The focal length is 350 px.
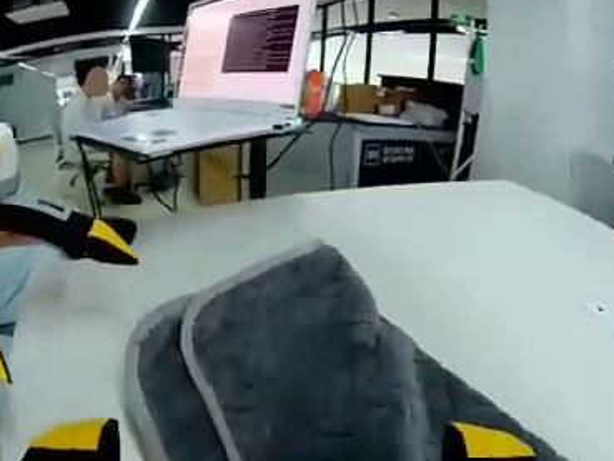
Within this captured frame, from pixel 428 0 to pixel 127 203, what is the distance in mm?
3740

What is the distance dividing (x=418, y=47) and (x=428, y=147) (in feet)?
6.198

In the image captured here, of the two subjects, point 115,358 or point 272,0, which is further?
point 272,0

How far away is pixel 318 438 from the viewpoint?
0.542 feet

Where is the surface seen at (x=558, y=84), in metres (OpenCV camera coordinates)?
(1.719, -1.030, 1.793)

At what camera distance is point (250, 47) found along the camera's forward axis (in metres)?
0.526

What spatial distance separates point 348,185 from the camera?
215.3cm

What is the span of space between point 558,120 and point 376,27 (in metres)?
2.783

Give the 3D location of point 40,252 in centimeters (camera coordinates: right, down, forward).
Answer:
(-34.6, 2.1, 36.2)

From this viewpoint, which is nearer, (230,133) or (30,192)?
(30,192)

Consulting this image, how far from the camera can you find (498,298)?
0.348m

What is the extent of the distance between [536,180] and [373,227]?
2205 mm

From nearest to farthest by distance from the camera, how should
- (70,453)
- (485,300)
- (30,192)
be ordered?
1. (70,453)
2. (30,192)
3. (485,300)

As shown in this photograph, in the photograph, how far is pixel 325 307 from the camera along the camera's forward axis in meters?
0.238

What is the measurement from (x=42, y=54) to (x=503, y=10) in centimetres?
647.0

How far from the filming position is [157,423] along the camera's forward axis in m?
0.158

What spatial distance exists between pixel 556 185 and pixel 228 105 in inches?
91.36

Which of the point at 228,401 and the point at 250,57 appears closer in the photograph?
the point at 228,401

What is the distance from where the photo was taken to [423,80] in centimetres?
327.2

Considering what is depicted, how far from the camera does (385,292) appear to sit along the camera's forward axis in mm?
348

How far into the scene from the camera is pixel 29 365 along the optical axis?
0.198 metres

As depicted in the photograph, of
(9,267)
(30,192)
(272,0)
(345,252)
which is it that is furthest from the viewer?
(9,267)

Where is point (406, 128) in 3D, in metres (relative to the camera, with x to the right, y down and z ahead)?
(0.662, -0.675, 2.194)
